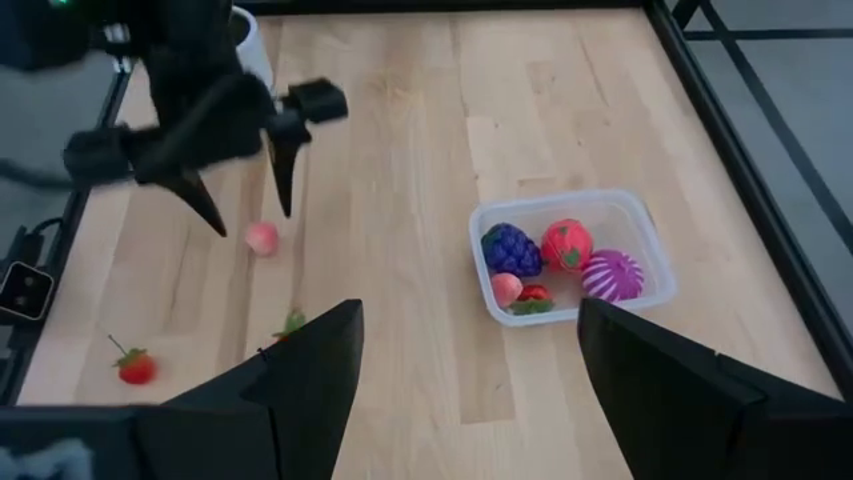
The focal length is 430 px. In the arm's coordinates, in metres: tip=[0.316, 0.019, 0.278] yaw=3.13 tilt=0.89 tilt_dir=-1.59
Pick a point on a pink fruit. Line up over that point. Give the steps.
Pink fruit: pixel (261, 235)
Where the gripper would land: (437, 438)
Gap right in the image ≈ -0.168 m
Gap up in the image ≈ 0.175 m
Image right, in the arm's axes = (cos(yaw), sin(yaw)) = (cos(3.13), sin(3.13)) = (-1.000, 0.012)
Image up, in the arm's axes = (-sin(yaw), cos(yaw)) = (-0.012, -1.000)
Move = gap right × image right + gap up × image up = -0.168 × (-1.000, 0.012) + 0.175 × (-0.012, -1.000) = (0.166, -0.177) m
Target = tip + move = (0.316, 0.019) + (0.166, -0.177) = (0.482, -0.158) m
Length of the move = √(0.166² + (-0.177)²) = 0.243 m
Lined up to begin with (within 0.02 m)? 0.243 ≥ 0.02, so no
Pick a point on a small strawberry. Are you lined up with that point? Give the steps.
Small strawberry: pixel (137, 367)
Where the gripper would land: (437, 438)
Gap right in the image ≈ -0.256 m
Gap up in the image ≈ 0.051 m
Image right, in the arm's axes = (cos(yaw), sin(yaw)) = (cos(3.13), sin(3.13)) = (-1.000, 0.012)
Image up, in the arm's axes = (-sin(yaw), cos(yaw)) = (-0.012, -1.000)
Move = gap right × image right + gap up × image up = -0.256 × (-1.000, 0.012) + 0.051 × (-0.012, -1.000) = (0.255, -0.054) m
Target = tip + move = (0.316, 0.019) + (0.255, -0.054) = (0.571, -0.035) m
Length of the move = √(0.255² + (-0.054)²) = 0.261 m
Lined up (within 0.02 m)? 0.261 ≥ 0.02, so no
